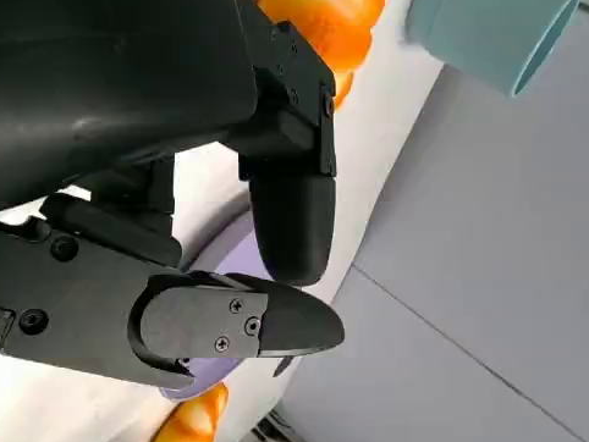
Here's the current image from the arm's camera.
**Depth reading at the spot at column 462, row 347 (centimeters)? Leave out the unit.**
60.5

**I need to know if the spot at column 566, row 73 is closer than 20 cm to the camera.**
no

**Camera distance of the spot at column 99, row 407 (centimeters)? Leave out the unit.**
31.8

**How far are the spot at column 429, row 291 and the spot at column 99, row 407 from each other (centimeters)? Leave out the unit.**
42.1

